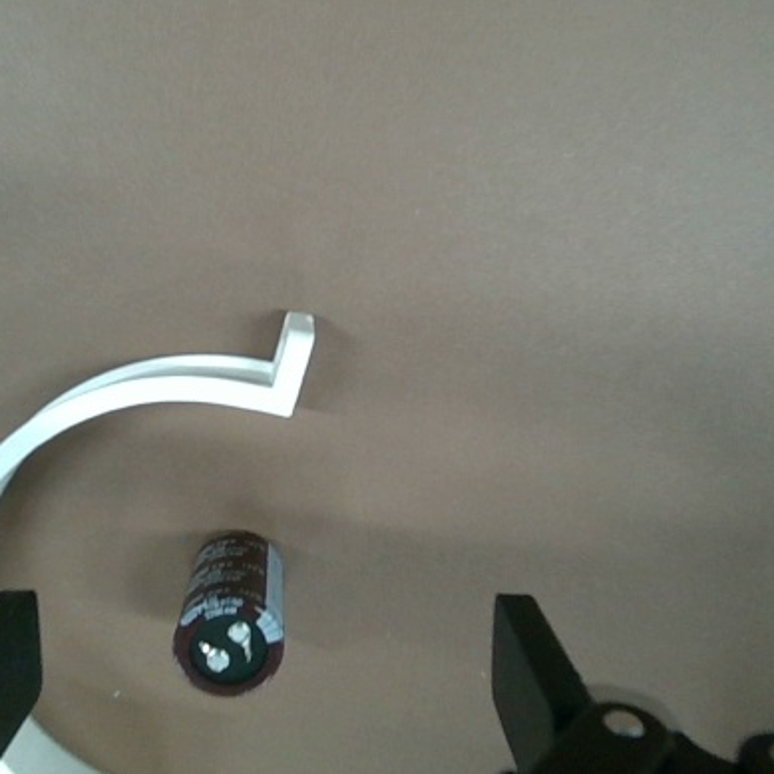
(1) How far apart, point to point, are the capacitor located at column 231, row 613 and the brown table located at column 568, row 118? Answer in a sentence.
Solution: distance from the capacitor located at column 231, row 613 to the brown table located at column 568, row 118 is roughly 169 millimetres
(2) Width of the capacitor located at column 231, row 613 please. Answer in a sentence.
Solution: From the image, the width of the capacitor located at column 231, row 613 is estimated at 27 millimetres.
